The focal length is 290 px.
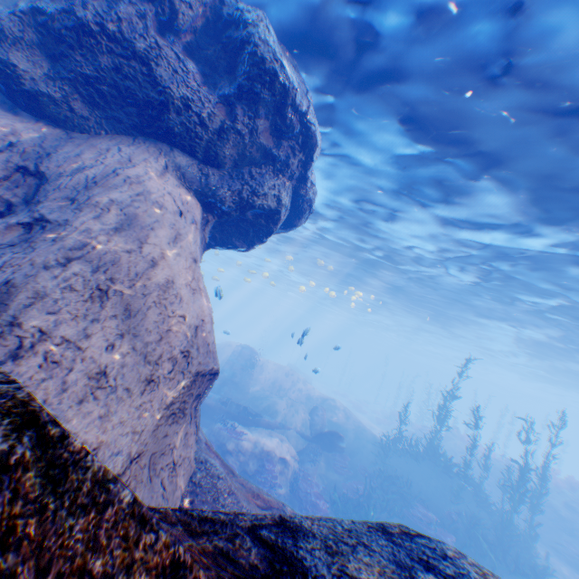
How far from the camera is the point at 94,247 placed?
416 centimetres

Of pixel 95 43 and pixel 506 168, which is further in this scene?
pixel 506 168

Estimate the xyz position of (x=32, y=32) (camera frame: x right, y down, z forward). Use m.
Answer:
(-4.18, -4.18, 4.71)

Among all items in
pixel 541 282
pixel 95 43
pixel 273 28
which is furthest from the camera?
pixel 541 282

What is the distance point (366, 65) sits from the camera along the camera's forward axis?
6918 mm

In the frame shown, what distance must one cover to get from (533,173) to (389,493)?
15.6 meters

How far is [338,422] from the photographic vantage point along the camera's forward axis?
19859 millimetres

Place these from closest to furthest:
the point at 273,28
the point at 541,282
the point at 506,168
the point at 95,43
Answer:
the point at 95,43
the point at 273,28
the point at 506,168
the point at 541,282

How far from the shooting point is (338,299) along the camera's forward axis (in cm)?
4053

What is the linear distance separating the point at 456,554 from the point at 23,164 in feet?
23.9

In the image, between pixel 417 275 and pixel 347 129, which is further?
pixel 417 275

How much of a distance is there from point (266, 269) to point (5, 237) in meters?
35.2

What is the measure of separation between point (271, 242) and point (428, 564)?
24153 millimetres

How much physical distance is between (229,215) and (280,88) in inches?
112

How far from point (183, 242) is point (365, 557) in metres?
4.98

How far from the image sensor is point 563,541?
1634cm

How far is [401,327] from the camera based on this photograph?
42.4 metres

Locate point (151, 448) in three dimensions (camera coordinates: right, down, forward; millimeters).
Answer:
(-1979, 2277, 4152)

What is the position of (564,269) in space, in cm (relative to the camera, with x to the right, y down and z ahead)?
(1134, -84, 1195)

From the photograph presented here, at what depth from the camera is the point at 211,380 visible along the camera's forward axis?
5.84 metres

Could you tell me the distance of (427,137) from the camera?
823 cm

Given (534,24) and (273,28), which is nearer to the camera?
(534,24)

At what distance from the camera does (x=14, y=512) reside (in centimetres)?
75
